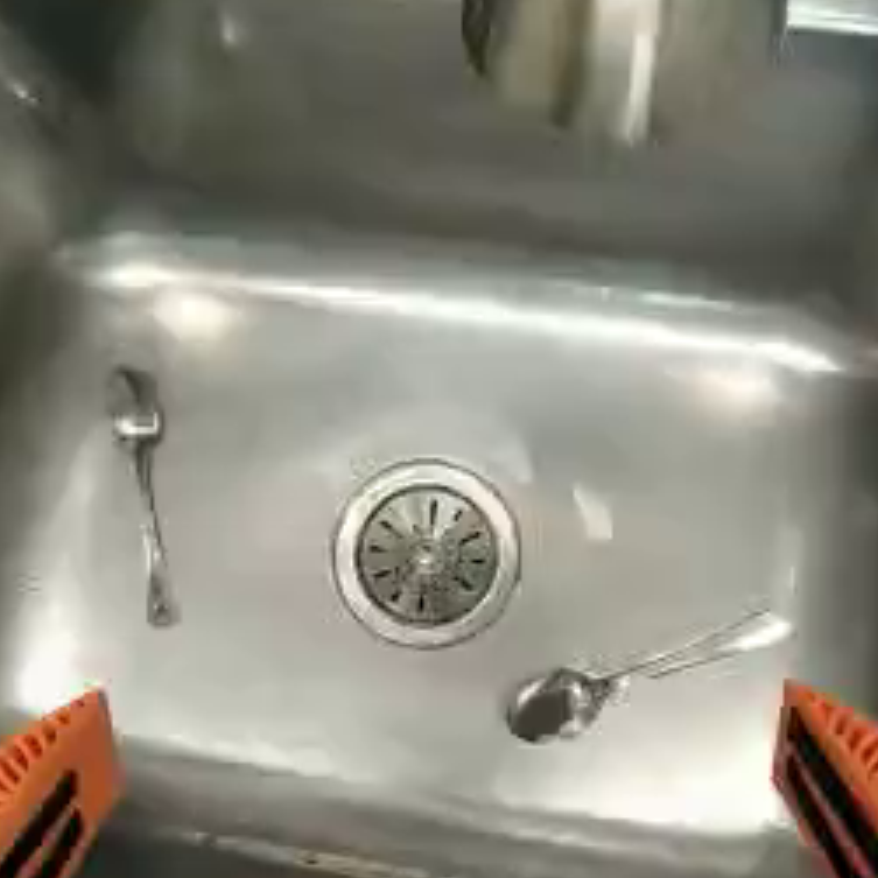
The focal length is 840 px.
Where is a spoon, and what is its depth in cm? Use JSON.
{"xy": [557, 701], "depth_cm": 49.2}
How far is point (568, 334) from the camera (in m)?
0.506
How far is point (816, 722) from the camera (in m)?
0.160
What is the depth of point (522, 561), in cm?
50.9
